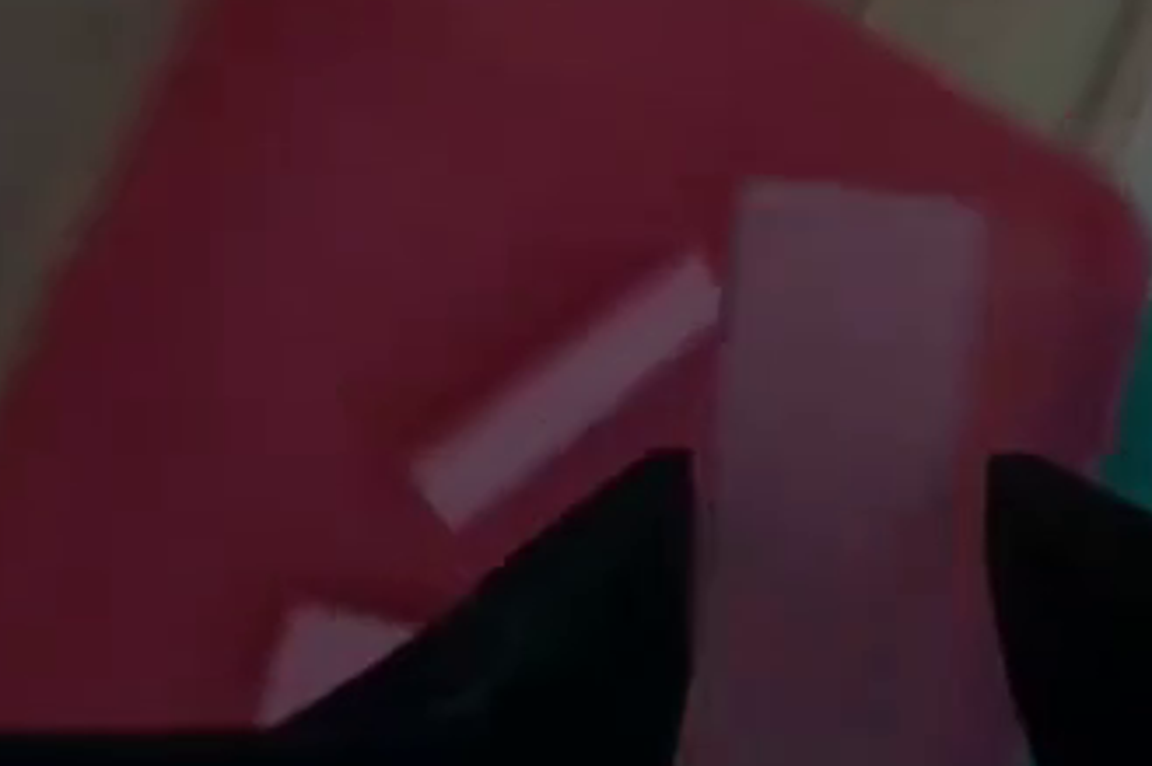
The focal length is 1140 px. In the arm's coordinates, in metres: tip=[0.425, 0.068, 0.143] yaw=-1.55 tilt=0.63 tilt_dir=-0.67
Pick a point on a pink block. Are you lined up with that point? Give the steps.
Pink block: pixel (838, 424)
Going straight down, the gripper lands at: (849, 498)
Gap right in the image ≈ -0.003 m
Gap up in the image ≈ 0.007 m
Image right, in the arm's axes = (cos(yaw), sin(yaw)) = (cos(-1.55), sin(-1.55)) = (0.021, -1.000)
Image up, in the arm's axes = (-sin(yaw), cos(yaw)) = (1.000, 0.021)
Move = gap right · image right + gap up · image up = -0.003 · (0.021, -1.000) + 0.007 · (1.000, 0.021) = (0.007, 0.003) m
New position = tip + move = (0.425, 0.068) + (0.007, 0.003) = (0.432, 0.071) m
Length of the move = √(0.007² + 0.003²) = 0.008 m
Lined up (within 0.02 m)? 0.008 < 0.02, so yes
